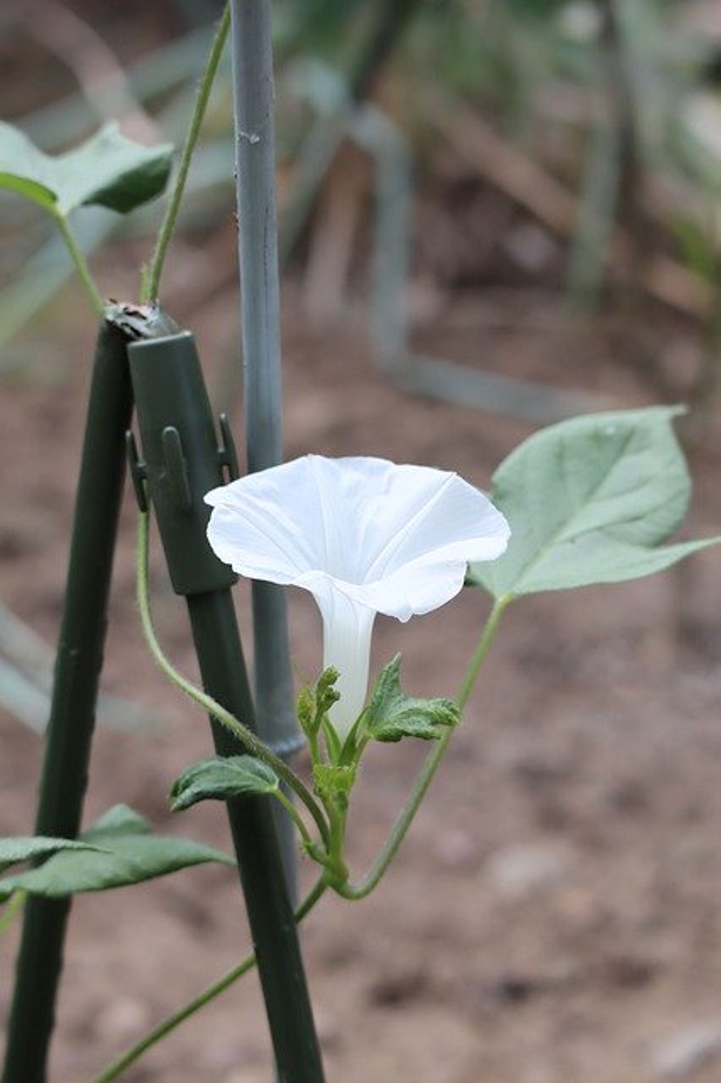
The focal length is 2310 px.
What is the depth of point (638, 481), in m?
0.555
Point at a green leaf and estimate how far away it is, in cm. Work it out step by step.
Location: (589, 505)
Edge pixels: (471, 582), (677, 445)
Span in the image = √((677 - 471)² + (582 - 445)²) = 247 px
Physical span ≈ 5.9 cm
Distance = focal length × physical span / span in the image = 2310 × 5.9 / 247 = 55.2 cm
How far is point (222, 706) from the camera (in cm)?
48.9
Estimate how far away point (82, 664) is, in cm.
52.4
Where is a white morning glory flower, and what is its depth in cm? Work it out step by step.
Location: (354, 547)
Edge pixels: (209, 533), (500, 554)
Span in the image = √((500 - 209)² + (554 - 533)²) = 292 px
Physical span ≈ 5.9 cm
Distance = focal length × physical span / span in the image = 2310 × 5.9 / 292 = 46.7 cm
